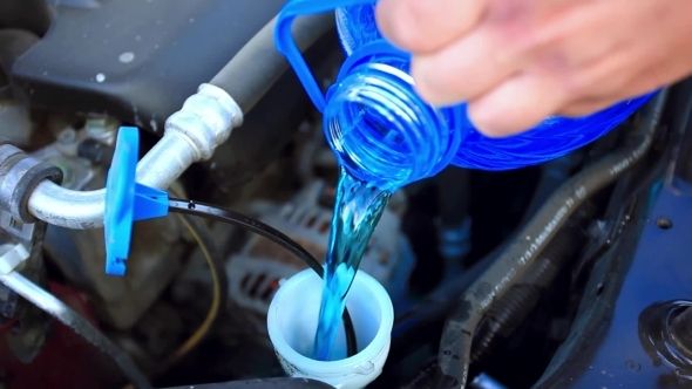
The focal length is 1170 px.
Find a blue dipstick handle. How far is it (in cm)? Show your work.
Position in the image: (127, 202)
Endpoints: (120, 275), (133, 127)
Size in the image = √((133 - 120)² + (275 - 127)²) = 149 px
Real size ≈ 5.4 cm
Depth = focal length × real size / size in the image = 1170 × 5.4 / 149 = 42.4 cm
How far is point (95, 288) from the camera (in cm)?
58.7
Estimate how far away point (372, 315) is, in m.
0.514
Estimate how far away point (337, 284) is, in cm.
49.6
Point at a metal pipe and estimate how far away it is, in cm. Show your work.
Position in the image: (188, 125)
Endpoints: (54, 224), (331, 18)
Size in the image = √((331 - 54)² + (224 - 18)²) = 345 px
Real size ≈ 14.6 cm
Depth = focal length × real size / size in the image = 1170 × 14.6 / 345 = 49.5 cm
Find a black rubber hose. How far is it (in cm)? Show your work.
Position in the image: (269, 236)
Endpoints: (173, 198), (355, 339)
Size in the image = √((355 - 173)² + (339 - 198)²) = 230 px
Real size ≈ 9.8 cm
Depth = focal length × real size / size in the image = 1170 × 9.8 / 230 = 49.9 cm
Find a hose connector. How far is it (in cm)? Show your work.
Position in the image: (205, 120)
Endpoints: (184, 137), (231, 97)
Size in the image = √((231 - 184)² + (137 - 97)²) = 62 px
Real size ≈ 2.6 cm
Depth = focal length × real size / size in the image = 1170 × 2.6 / 62 = 49.1 cm
